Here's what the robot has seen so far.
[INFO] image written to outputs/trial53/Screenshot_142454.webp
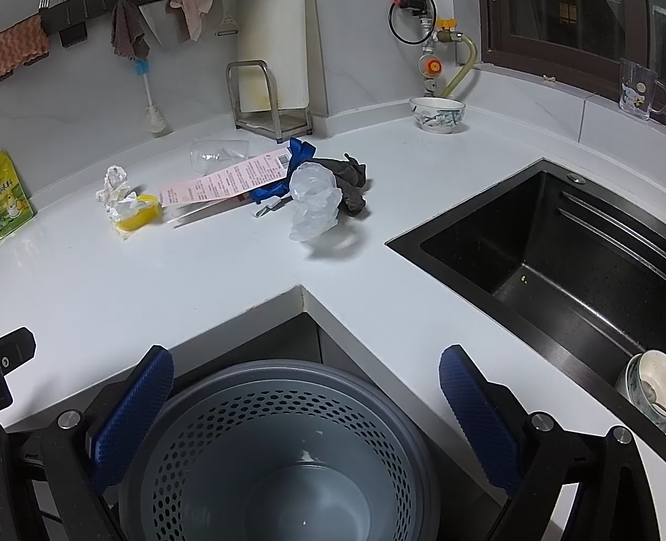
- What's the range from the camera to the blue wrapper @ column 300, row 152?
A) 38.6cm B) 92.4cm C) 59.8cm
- A
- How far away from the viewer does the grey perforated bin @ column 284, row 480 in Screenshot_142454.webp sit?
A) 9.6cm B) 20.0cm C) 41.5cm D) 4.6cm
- C
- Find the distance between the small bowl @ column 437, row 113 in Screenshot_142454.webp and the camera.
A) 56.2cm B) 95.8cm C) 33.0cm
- A
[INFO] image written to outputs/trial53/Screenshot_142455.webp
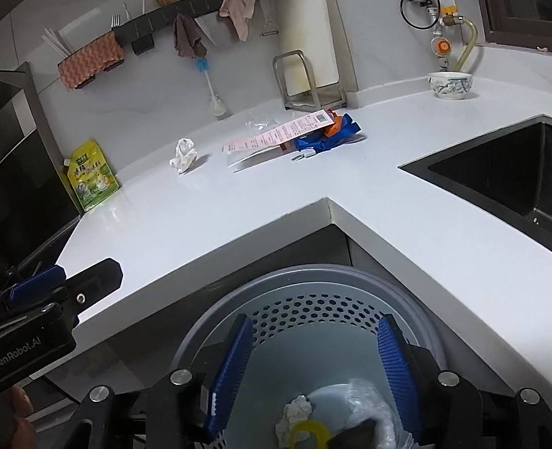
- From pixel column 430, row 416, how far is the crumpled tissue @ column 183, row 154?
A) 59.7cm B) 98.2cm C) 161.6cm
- A
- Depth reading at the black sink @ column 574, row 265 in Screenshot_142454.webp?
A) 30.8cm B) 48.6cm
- B
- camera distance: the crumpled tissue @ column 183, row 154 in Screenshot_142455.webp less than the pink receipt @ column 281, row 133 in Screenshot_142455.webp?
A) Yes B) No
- B
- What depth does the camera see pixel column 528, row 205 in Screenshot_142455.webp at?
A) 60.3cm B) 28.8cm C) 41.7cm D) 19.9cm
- C
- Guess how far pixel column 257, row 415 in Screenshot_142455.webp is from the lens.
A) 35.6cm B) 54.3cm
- A
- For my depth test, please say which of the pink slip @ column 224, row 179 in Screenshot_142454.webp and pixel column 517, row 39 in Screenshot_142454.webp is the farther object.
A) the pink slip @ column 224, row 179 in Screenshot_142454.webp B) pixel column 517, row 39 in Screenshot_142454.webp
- B
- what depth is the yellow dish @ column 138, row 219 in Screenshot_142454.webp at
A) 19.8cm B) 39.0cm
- B
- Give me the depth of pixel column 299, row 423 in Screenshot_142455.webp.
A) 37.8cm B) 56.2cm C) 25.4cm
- A
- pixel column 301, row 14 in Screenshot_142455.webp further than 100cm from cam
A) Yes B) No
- B
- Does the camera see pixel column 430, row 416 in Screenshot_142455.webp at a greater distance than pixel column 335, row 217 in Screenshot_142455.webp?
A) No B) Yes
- A
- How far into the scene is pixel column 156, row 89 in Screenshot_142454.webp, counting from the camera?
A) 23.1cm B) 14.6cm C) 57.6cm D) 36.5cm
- C
